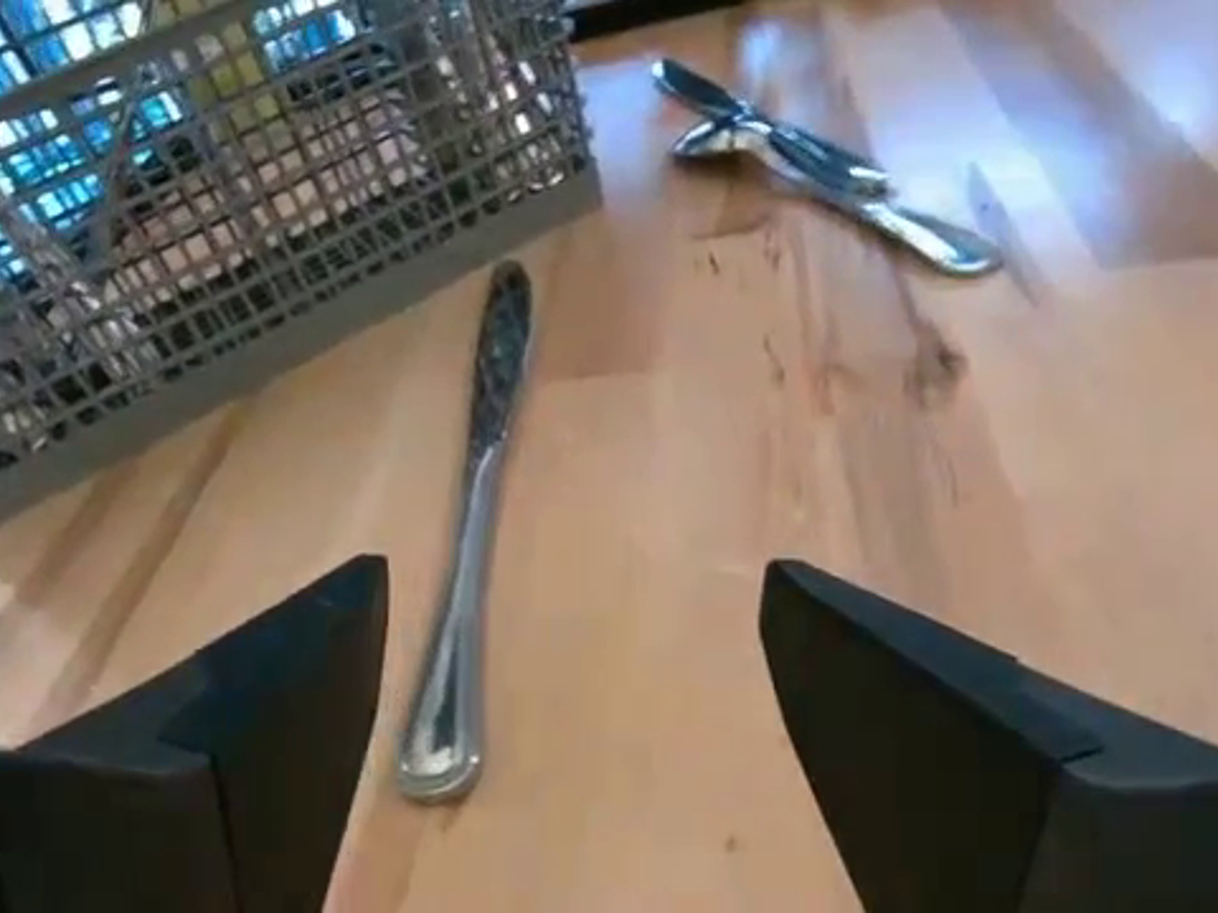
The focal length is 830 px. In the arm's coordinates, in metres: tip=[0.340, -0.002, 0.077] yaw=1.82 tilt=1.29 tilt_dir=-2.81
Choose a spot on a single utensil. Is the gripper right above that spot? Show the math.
Single utensil: pixel (468, 549)
Where the gripper would land: (671, 900)
Offset right in the picture ≈ -0.042 m
Offset up in the picture ≈ 0.103 m
Picture right, in the arm's axes = (cos(yaw), sin(yaw)) = (cos(1.82), sin(1.82)) = (-0.247, 0.969)
Picture up, in the arm's axes = (-sin(yaw), cos(yaw)) = (-0.969, -0.247)
Move = offset right × picture right + offset up × picture up = -0.042 × (-0.247, 0.969) + 0.103 × (-0.969, -0.247) = (-0.089, -0.066) m
New position = tip + move = (0.340, -0.002) + (-0.089, -0.066) = (0.251, -0.068) m
Distance to move = √((-0.089)² + (-0.066)²) = 0.111 m
Lined up (within 0.02 m)? 0.111 ≥ 0.02, so no
